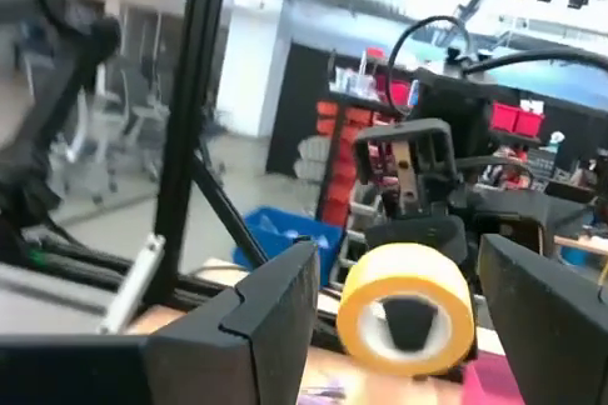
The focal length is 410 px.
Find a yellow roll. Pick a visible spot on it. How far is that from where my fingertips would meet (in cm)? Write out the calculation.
Where the fingertips would meet: at (399, 251), depth ≈ 10.9 cm
Yellow roll: at (407, 305), depth ≈ 19.7 cm
Forward = object depth - fingertip depth = 19.7 - 10.9 = 8.8 cm
Right of the fingertips ≈ 1.3 cm
Down from the fingertips ≈ 4.1 cm
Straight-line distance = √(forward² + right² + down²) = √(8.8² + 1.3² + 4.1²) = 9.8 cm
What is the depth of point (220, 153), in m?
5.088
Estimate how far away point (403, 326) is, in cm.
19.4
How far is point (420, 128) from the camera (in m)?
0.233
